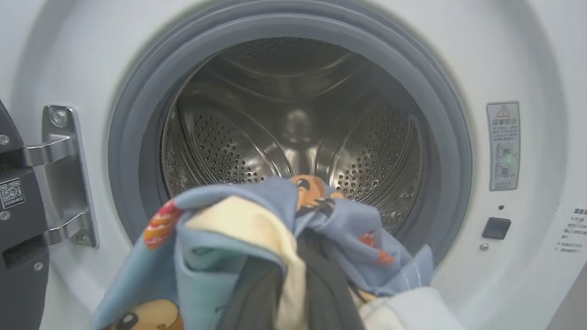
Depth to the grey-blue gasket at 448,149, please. About 23.9 centimetres.
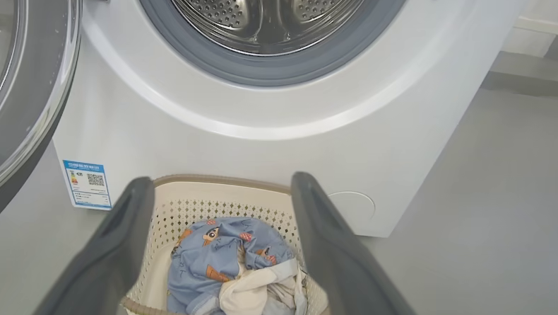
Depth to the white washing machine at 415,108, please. About 47.1 centimetres.
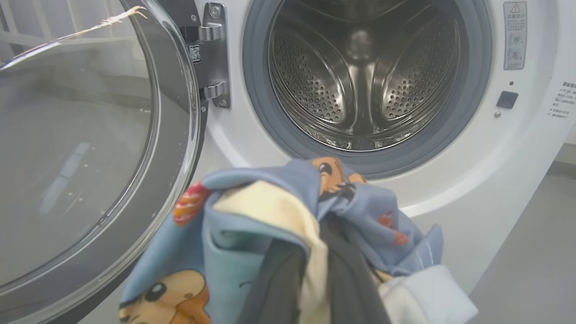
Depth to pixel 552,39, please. About 28.4 centimetres.
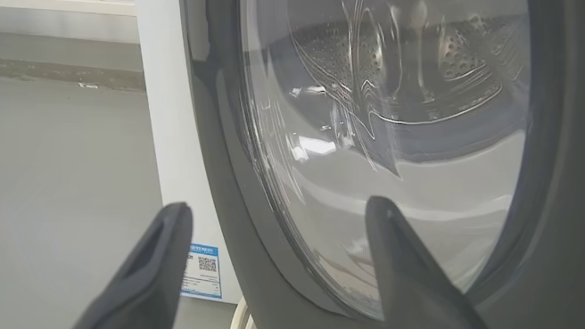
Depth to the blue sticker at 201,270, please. About 61.8 centimetres.
